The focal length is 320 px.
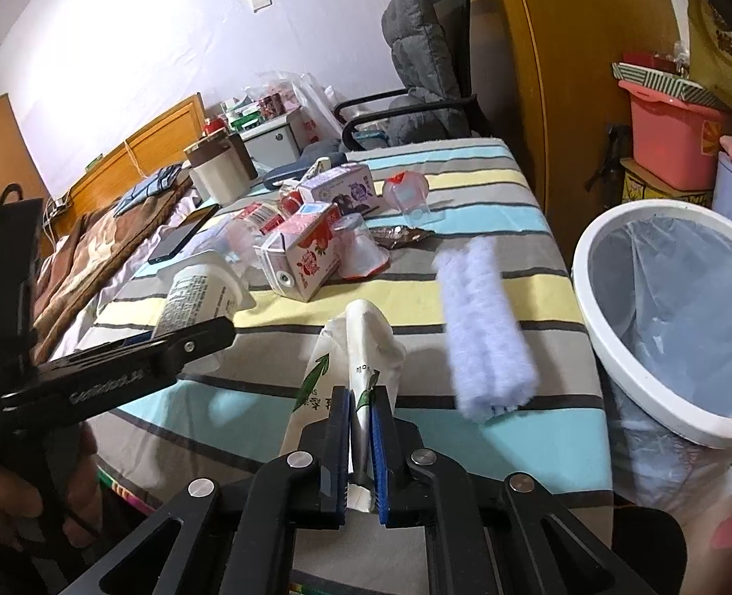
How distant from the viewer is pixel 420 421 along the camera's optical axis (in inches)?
5.82

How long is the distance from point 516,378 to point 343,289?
150 millimetres

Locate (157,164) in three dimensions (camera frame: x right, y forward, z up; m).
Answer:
(-0.980, 1.176, 0.653)

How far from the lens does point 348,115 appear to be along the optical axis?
1058 mm

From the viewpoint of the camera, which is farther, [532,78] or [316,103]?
[316,103]

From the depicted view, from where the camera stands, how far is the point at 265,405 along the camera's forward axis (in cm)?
17.9

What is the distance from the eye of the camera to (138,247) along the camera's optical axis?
2.520ft

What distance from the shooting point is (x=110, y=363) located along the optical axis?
0.090 metres

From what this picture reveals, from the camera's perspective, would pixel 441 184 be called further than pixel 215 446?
Yes

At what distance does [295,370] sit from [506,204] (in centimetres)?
24.0

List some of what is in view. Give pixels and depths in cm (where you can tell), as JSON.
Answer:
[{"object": "crumpled white paper wrapper", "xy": [355, 357], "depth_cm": 12.0}, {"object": "white-rimmed trash bin", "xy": [671, 306]}]

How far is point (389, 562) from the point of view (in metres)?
0.098

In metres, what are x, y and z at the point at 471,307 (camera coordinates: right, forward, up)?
(0.056, 0.163, -0.005)

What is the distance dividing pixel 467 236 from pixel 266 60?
1.338 metres

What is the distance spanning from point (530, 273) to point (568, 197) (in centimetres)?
62.2

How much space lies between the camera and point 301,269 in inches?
9.05

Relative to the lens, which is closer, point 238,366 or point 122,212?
point 238,366

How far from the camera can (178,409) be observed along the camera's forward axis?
0.190 m
